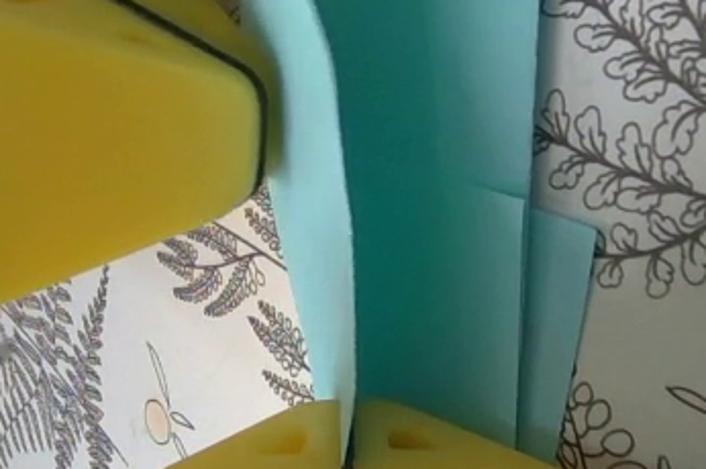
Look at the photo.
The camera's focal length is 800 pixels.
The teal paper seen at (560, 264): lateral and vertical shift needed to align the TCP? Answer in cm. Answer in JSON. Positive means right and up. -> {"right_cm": 2.1, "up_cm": 2.7}
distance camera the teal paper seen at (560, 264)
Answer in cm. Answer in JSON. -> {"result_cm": 7.8}
